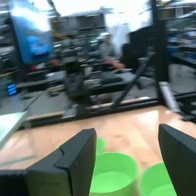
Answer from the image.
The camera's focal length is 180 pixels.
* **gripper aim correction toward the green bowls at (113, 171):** Left by 1 millimetre, then down by 227 millimetres
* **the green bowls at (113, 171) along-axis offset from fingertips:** 215 millimetres
